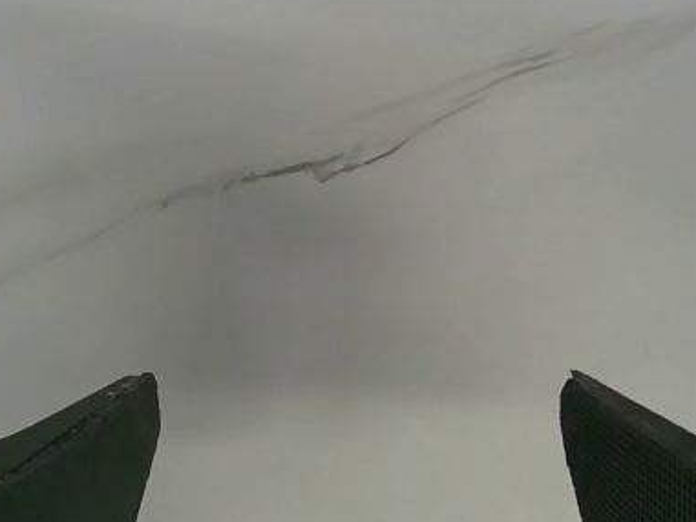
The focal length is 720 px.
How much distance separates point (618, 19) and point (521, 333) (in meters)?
0.120

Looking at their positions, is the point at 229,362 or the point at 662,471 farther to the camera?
the point at 229,362

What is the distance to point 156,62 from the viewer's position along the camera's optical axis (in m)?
0.229

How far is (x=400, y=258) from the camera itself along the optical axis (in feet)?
0.752

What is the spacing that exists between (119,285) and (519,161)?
13.5 cm

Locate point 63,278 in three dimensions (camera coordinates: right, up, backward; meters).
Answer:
(-0.085, -0.005, -0.213)

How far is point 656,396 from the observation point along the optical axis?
0.767 ft

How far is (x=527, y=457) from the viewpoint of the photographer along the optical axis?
0.223 metres

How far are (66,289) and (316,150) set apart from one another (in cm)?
8.8

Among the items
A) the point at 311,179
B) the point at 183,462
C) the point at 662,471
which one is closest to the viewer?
the point at 662,471

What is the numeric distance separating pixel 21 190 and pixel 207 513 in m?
0.111

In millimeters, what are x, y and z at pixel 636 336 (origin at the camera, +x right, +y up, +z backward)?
(97, -25, -237)

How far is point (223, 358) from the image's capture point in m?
0.215

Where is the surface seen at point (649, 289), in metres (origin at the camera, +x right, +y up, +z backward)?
(0.102, -0.010, -0.240)

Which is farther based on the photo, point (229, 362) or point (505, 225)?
point (505, 225)

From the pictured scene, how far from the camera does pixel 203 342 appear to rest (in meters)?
0.215

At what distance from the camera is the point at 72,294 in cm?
21.3

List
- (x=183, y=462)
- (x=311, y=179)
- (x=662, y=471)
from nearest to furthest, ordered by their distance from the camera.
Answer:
(x=662, y=471) → (x=183, y=462) → (x=311, y=179)

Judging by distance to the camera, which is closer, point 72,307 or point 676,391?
point 72,307

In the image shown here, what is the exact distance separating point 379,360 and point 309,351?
2.2 centimetres

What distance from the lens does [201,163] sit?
0.739 ft

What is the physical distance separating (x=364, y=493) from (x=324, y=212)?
0.088m

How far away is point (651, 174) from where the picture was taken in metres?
0.248
